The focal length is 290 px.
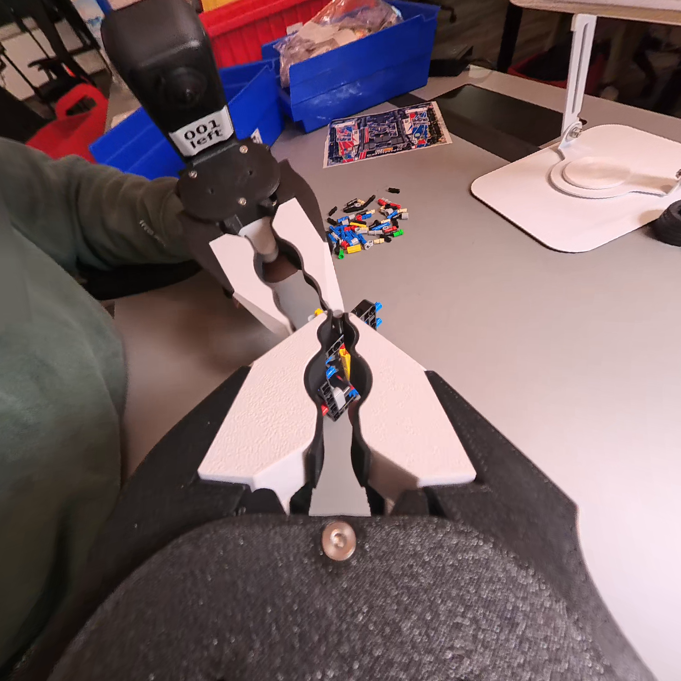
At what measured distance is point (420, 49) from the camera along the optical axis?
516 millimetres

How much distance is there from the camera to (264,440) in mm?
71

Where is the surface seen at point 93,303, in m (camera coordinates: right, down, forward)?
(-0.264, -0.039, 0.305)

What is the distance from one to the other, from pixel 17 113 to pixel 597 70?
248.5 cm

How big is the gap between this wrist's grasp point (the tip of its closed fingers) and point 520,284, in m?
0.218

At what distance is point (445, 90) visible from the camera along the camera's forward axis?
54.3 cm

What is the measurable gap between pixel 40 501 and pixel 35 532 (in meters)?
0.017

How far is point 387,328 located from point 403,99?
54.3 centimetres

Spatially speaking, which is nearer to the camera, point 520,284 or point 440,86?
point 520,284

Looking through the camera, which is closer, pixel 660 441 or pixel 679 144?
pixel 660 441

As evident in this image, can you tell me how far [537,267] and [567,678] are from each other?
0.318m

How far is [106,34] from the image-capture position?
0.123 metres

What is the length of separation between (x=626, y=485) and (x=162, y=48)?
1.129 ft

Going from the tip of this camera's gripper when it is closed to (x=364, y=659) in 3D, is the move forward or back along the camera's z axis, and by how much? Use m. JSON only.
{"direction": "back", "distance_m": 0.115}

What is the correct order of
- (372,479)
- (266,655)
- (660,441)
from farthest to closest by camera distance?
1. (660,441)
2. (372,479)
3. (266,655)

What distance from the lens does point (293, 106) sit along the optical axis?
1.664ft

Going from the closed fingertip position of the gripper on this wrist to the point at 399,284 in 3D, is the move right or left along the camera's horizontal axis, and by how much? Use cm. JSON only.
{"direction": "right", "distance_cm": 6.3}

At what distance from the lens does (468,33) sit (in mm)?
2747

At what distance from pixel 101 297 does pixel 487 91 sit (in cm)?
70.7

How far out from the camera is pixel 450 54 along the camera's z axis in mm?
562

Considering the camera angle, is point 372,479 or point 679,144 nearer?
point 372,479

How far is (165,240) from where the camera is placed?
1.025ft

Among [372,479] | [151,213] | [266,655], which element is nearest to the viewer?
[266,655]

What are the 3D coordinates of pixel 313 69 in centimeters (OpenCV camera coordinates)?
(-4.5, -45.2, 47.7)

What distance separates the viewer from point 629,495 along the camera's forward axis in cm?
17.7

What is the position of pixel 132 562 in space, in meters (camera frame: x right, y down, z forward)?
(-0.036, 0.039, 0.050)

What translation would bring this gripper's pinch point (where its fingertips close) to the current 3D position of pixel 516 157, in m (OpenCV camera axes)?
(0.238, -0.234, 0.235)
